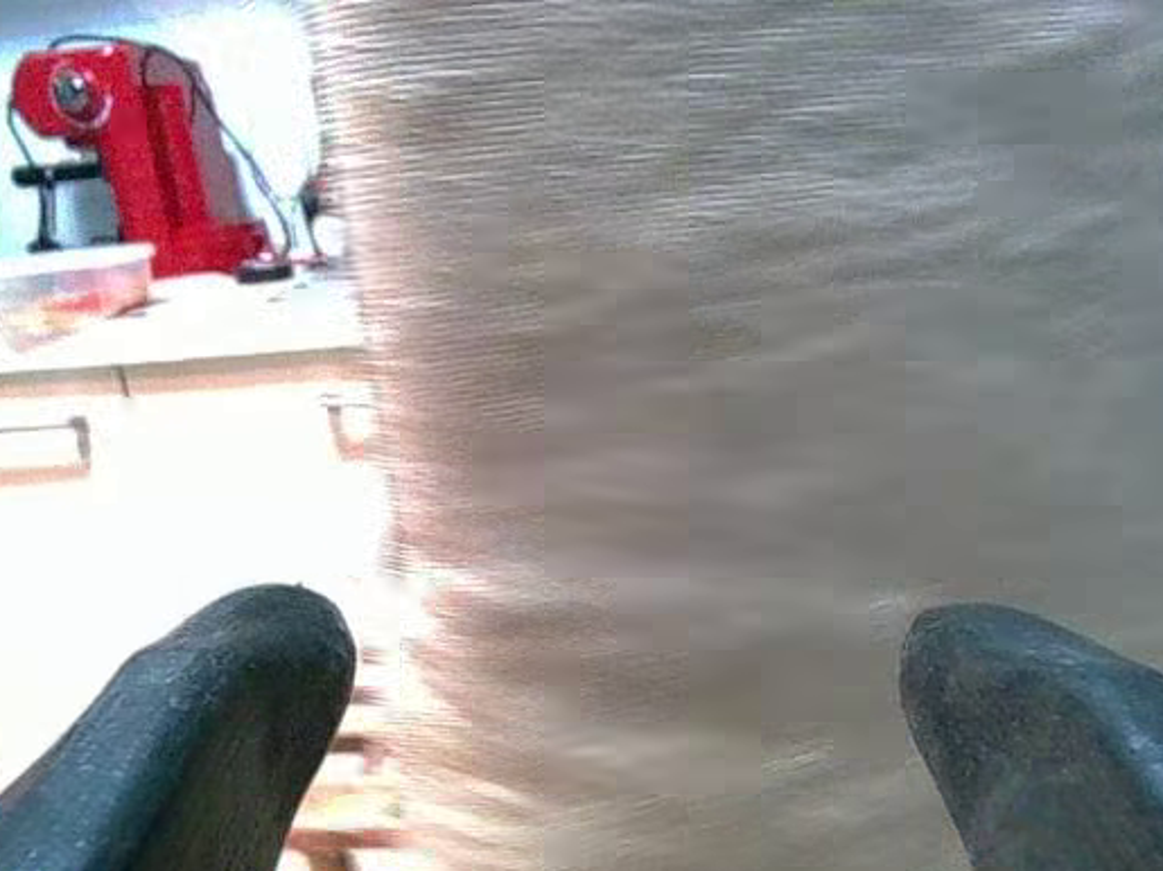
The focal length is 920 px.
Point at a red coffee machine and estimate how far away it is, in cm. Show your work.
Pixel: (125, 100)
Endpoints: (109, 182), (211, 97)
Size in the image = √((211 − 109)² + (182 − 97)²) = 133 px
Actual size ≈ 14.3 cm
Distance from the camera = focal length × actual size ÷ size in the image = 920 × 14.3 ÷ 133 = 98.9 cm
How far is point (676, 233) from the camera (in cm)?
17.3
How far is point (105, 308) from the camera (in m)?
0.845
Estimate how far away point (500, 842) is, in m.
0.243
